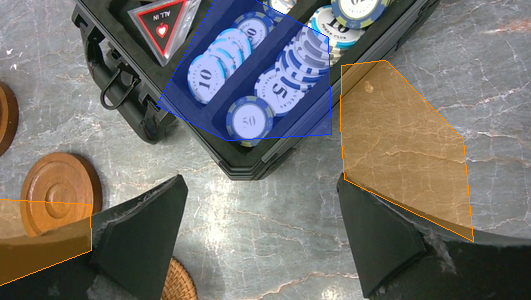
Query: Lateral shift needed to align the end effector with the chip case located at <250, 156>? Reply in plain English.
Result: Should be 0.008 m left.
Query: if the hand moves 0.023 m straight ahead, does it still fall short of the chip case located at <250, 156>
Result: Yep
